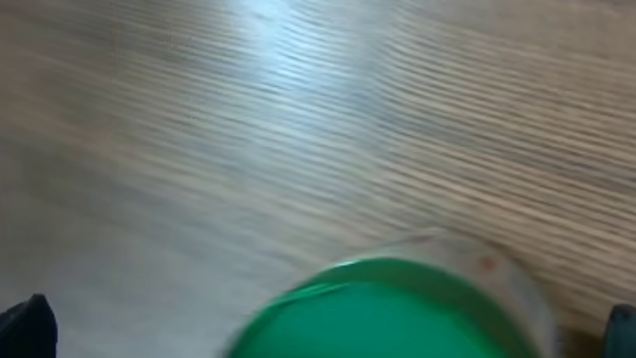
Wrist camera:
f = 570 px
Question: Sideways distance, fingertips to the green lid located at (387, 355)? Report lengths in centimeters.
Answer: 1.0 cm to the right.

